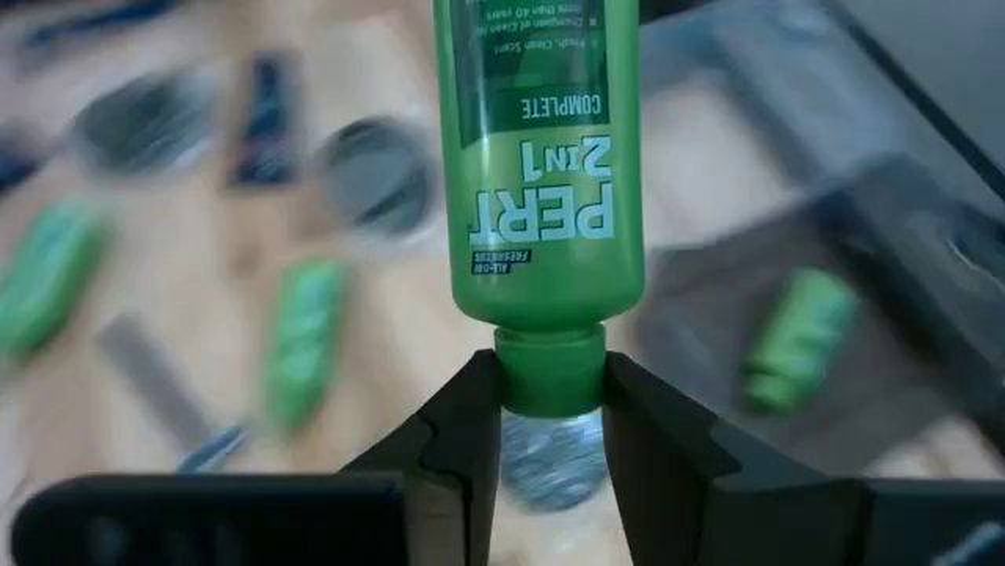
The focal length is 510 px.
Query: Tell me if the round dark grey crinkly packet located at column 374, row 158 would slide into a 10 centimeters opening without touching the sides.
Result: Yes
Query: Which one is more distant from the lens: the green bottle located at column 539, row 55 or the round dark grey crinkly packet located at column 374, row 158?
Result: round dark grey crinkly packet
